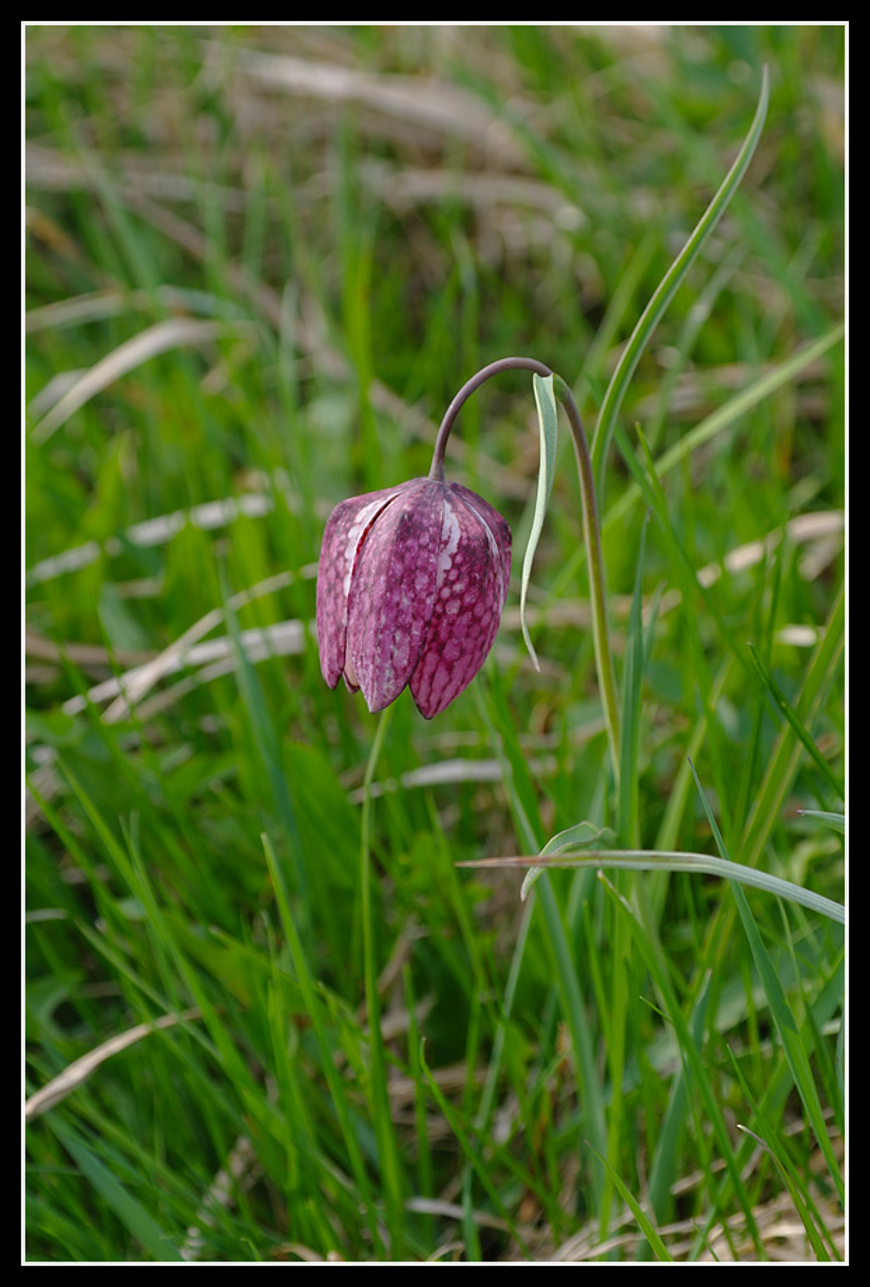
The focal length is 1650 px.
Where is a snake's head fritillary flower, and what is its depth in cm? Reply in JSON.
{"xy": [410, 591], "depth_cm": 25.5}
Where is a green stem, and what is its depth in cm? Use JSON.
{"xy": [376, 1036], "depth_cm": 29.1}
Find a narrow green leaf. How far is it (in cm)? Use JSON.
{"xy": [782, 1015], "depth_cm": 26.1}
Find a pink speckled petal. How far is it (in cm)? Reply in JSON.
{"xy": [462, 598], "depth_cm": 25.7}
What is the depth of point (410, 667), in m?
0.256
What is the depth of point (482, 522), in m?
0.258
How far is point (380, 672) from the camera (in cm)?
25.5
